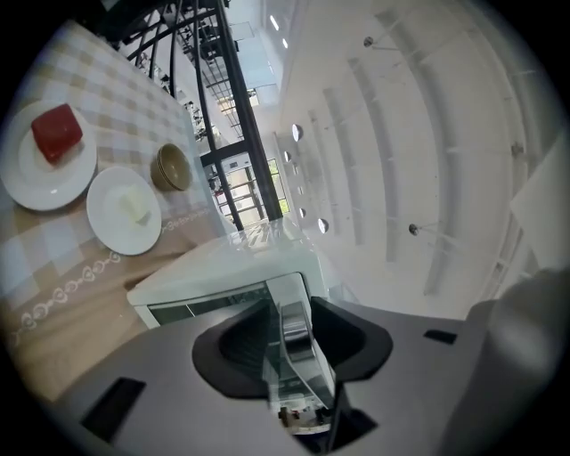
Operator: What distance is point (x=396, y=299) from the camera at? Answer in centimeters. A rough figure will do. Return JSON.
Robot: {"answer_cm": 229}
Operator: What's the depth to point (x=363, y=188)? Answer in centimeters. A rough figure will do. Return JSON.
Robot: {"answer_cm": 355}
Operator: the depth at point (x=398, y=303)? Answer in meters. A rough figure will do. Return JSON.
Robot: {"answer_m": 2.21}
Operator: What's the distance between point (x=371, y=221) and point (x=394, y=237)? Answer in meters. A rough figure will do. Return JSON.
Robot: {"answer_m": 0.89}
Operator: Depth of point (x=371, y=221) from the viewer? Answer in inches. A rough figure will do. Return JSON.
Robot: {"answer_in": 143}
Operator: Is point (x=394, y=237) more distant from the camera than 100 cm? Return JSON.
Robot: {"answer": true}
